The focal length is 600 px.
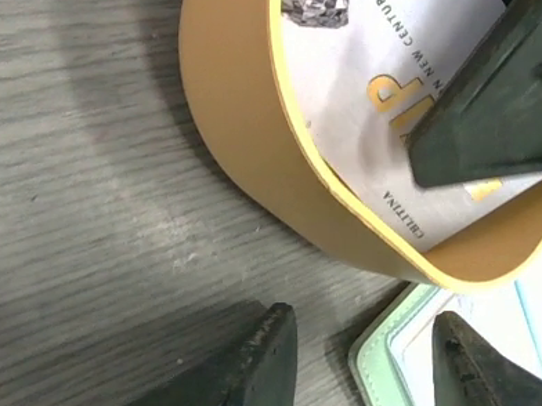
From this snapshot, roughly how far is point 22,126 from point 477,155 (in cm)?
9.1

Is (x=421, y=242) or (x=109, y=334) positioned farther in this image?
(x=421, y=242)

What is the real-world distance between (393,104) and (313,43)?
24 millimetres

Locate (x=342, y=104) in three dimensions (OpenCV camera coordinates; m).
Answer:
(0.017, -0.023, 0.139)

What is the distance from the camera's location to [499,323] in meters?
0.19

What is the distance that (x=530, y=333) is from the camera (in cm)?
19.8

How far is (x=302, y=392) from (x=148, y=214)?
63 mm

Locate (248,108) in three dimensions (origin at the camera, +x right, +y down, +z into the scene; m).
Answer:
(-0.004, -0.017, 0.110)

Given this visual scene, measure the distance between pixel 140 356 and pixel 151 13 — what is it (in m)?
0.07

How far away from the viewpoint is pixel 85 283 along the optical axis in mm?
126

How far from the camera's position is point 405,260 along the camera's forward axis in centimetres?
11.7

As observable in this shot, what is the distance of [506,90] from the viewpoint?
11.9cm

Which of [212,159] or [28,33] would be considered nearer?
[28,33]

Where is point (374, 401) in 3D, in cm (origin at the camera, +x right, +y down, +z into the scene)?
(2.8, 5.5, 16.0)

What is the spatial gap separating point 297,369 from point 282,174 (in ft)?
0.21

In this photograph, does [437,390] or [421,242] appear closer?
[437,390]

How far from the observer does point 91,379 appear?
12.7 cm

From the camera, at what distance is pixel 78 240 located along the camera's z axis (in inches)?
4.94

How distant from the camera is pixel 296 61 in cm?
13.3

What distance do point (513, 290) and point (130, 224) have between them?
0.421ft

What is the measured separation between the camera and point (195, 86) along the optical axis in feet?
0.40
